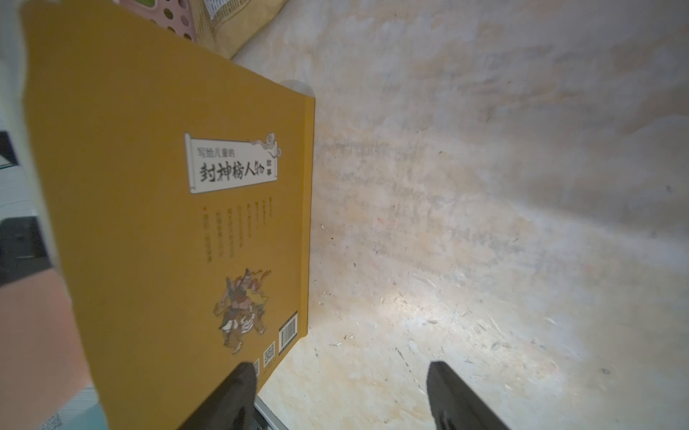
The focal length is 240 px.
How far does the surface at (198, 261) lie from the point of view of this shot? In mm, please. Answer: I'd estimate 137 mm.
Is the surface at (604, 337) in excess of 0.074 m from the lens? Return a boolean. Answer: True
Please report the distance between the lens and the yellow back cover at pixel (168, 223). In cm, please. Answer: 11.9 cm, roughly.
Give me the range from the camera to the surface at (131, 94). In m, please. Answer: Around 0.097 m.
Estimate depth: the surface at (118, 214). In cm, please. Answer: It's 10.1 cm away.
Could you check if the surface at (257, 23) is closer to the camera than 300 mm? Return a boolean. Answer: True
